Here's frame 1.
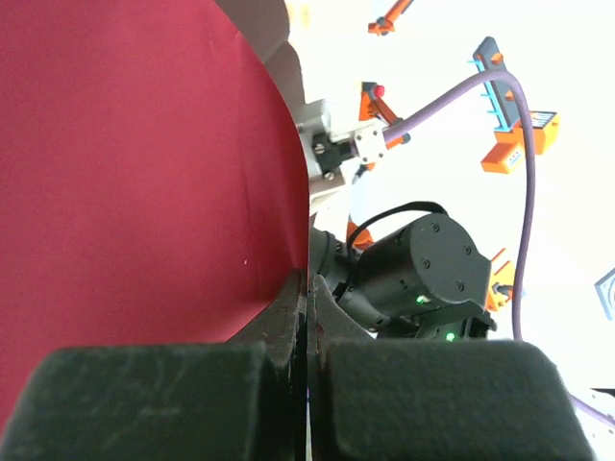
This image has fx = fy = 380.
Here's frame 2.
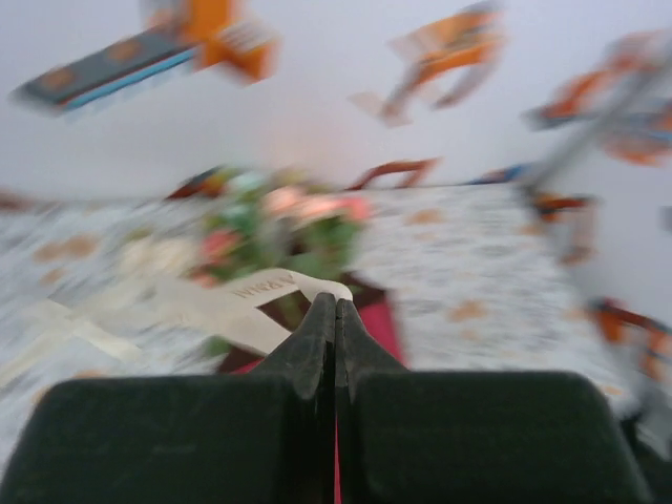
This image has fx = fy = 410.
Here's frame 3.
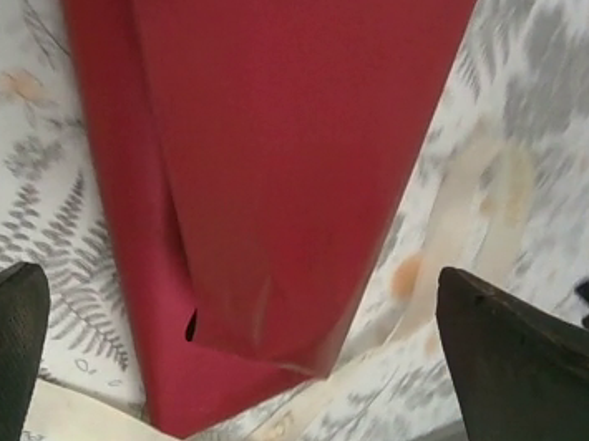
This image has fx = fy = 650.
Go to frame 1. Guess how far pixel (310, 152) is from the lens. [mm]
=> 223
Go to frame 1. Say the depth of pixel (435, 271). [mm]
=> 220
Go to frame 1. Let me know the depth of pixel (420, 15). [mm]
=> 721
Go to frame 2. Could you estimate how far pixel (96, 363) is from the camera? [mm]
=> 531
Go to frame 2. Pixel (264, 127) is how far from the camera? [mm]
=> 616
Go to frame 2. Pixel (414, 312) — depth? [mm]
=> 713
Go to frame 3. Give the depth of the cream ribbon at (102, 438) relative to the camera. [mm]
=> 309
